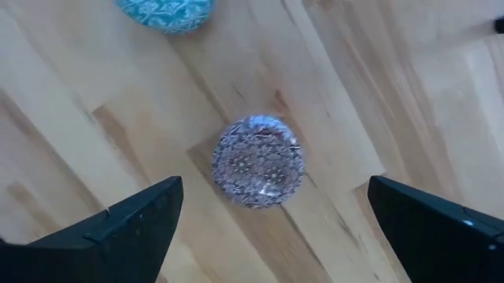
Q: in the picture, is the light blue holder at pixel 168,14 down or up relative to the low round mauve holder at pixel 258,160?
A: up
Q: Is a finger opening of 5 inches wide enough for the low round mauve holder at pixel 258,160?
A: yes
Q: in this photo, which way does the low round mauve holder at pixel 258,160 have to slide to end up at the light blue holder at pixel 168,14: right or left?
A: left
